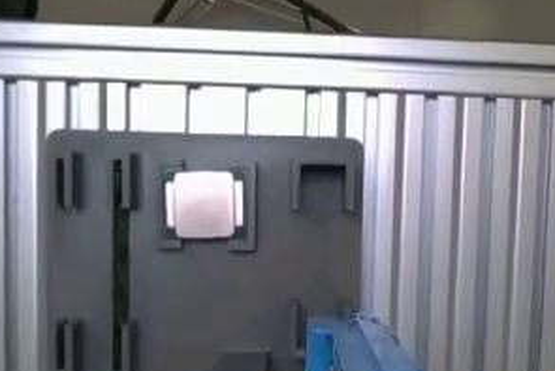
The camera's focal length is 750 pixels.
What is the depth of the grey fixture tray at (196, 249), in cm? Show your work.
Actual size ~ 20.6 cm
Opposite edges: (46, 292), (358, 292)
Size in pixels = 358 - 46 = 312 px
Depth = focal length * actual size / size in pixels = 750 * 20.6 / 312 = 49.5 cm
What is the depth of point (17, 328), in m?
0.493
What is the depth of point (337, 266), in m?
0.500
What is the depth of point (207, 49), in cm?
49.7
